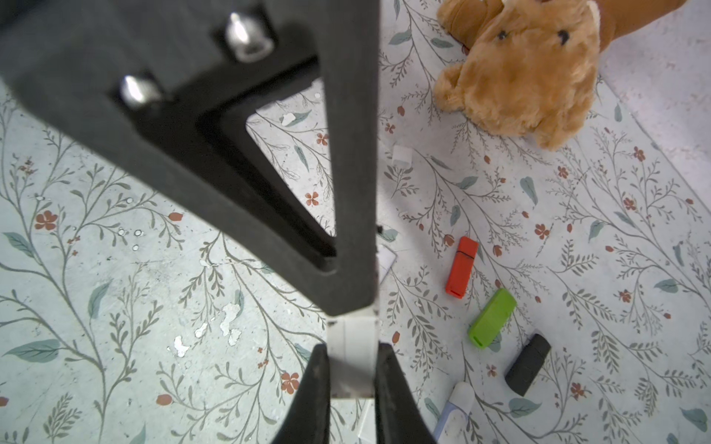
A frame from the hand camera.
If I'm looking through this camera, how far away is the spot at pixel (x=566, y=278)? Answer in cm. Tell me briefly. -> 26.1 cm or so.
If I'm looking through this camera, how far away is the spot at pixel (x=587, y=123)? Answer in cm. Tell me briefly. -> 32.3 cm or so.
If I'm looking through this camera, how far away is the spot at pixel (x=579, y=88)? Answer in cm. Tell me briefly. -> 21.8 cm or so.
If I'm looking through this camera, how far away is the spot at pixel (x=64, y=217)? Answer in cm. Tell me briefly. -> 20.6 cm or so.
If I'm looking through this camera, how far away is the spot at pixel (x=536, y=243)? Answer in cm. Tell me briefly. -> 26.6 cm or so.
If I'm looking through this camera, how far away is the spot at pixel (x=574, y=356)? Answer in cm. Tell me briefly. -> 24.1 cm or so.
